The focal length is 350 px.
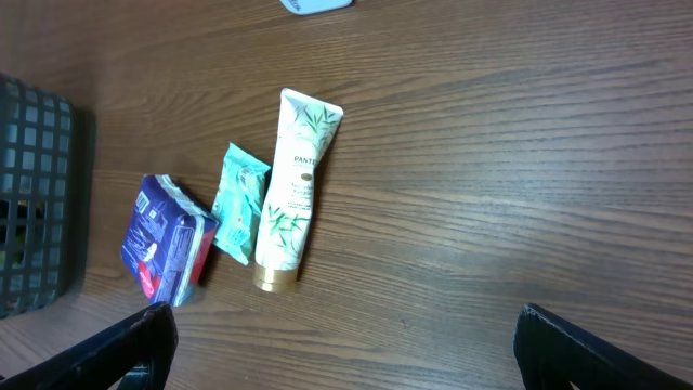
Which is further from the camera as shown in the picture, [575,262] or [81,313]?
[81,313]

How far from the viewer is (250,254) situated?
44.2cm

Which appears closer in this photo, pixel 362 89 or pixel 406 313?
pixel 406 313

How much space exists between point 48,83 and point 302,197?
0.70m

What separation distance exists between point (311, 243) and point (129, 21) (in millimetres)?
528

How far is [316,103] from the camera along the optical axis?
1.228 feet

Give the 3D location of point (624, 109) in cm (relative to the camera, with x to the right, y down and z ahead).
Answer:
(23.0, -6.8, 28.4)

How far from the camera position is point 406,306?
35.1 centimetres

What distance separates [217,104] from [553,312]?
18.29 inches

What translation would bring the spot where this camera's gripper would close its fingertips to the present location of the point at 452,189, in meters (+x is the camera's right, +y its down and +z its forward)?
(0.106, -0.039, 0.246)

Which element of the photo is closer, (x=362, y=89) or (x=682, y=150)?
(x=682, y=150)

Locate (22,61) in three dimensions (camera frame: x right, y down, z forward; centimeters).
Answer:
(-71.2, -29.3, 77.3)

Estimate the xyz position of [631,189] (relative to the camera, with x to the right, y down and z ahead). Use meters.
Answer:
(0.231, -0.004, 0.278)

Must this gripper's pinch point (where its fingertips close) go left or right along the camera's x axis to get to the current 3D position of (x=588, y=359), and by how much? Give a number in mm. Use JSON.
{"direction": "right", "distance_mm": 47}

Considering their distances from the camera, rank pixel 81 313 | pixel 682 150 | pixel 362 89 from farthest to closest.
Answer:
pixel 81 313
pixel 362 89
pixel 682 150

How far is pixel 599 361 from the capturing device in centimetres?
6.4

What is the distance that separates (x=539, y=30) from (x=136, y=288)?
618 millimetres

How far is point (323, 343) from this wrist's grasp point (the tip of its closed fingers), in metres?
0.32

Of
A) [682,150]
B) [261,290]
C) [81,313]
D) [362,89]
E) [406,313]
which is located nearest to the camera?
[682,150]

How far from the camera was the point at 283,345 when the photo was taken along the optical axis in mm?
411

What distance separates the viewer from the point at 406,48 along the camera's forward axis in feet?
1.22

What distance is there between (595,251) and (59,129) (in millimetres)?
737

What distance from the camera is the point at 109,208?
58.4 centimetres

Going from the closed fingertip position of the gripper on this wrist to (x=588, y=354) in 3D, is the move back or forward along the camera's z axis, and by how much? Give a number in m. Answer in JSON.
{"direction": "back", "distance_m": 0.028}

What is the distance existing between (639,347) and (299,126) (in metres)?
0.34

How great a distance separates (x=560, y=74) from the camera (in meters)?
0.31

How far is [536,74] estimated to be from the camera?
0.32 metres
